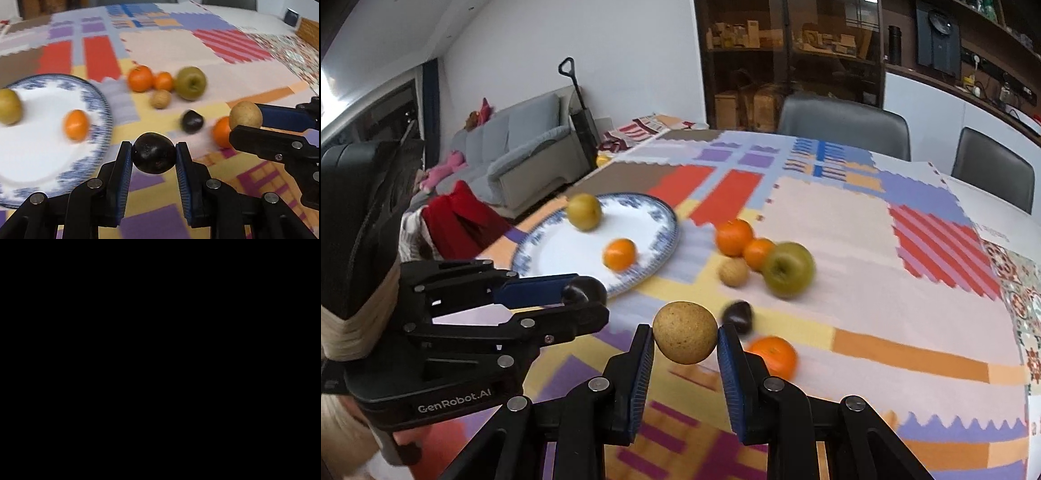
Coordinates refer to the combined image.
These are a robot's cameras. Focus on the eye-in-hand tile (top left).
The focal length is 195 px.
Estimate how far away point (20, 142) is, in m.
0.198
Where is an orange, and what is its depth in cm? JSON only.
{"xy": [221, 133], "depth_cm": 21.8}
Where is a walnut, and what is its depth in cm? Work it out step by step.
Position in the image: (161, 99)
Opposite edges: (150, 99), (170, 99)
Apparent span = 170 − 150 = 20 px
Real span ≈ 2.8 cm
Distance from the camera = focal length × real span ÷ apparent span = 195 × 2.8 ÷ 20 = 27.3 cm
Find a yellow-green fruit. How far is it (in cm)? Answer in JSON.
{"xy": [6, 106], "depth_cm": 19.4}
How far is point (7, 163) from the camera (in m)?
0.173
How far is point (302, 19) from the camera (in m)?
0.645
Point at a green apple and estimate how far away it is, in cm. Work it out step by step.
Position in the image: (191, 83)
Opposite edges: (182, 99), (198, 67)
Apparent span = √((198 − 182)² + (99 − 67)²) = 36 px
Real span ≈ 5.0 cm
Distance from the camera = focal length × real span ÷ apparent span = 195 × 5.0 ÷ 36 = 27.1 cm
